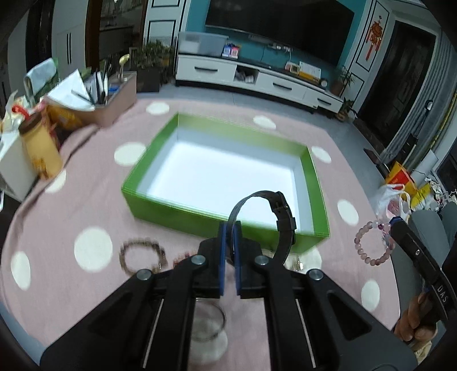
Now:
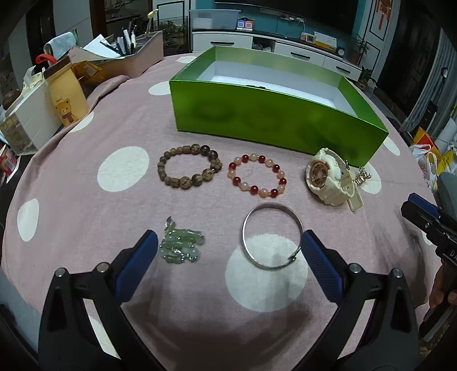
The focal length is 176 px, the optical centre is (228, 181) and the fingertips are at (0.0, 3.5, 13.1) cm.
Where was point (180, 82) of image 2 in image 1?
[129, 192]
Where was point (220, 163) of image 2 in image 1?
[165, 262]
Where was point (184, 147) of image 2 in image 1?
[139, 238]
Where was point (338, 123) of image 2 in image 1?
[274, 236]
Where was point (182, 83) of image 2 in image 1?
[130, 193]
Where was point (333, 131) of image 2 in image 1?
[270, 239]
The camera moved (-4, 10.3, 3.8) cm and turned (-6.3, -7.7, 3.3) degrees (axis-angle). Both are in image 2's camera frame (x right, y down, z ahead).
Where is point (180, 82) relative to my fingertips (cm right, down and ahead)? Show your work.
In image 1: (129, 192)
Lens distortion: too large to triangulate
Depth by eye ≈ 16.1 cm
Right of the camera ≈ -5.1 cm
Down from the camera ≈ -10.5 cm
Offset = (right, down, depth) − fingertips = (-5.1, -10.5, 16.1) − (0.0, 3.5, 13.1) = (-5.1, -14.0, 3.0) cm
If I closed now, would that point be between the fingertips? no
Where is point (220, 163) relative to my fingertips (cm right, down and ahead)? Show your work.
In image 1: (165, 262)
Lens distortion: too large to triangulate
Depth by eye ≈ 18.2 cm
Right of the camera = (x − centre x) × depth ÷ focal length = (220 − 228) × 18.2 ÷ 176 = -0.8 cm
Down from the camera = (y − centre y) × depth ÷ focal length = (163 − 181) × 18.2 ÷ 176 = -1.9 cm
Offset = (right, down, depth) − fingertips = (-0.8, -1.9, 18.2) − (0.0, 3.5, 13.1) = (-0.8, -5.4, 5.1) cm
If I closed now, would that point be between the fingertips? no
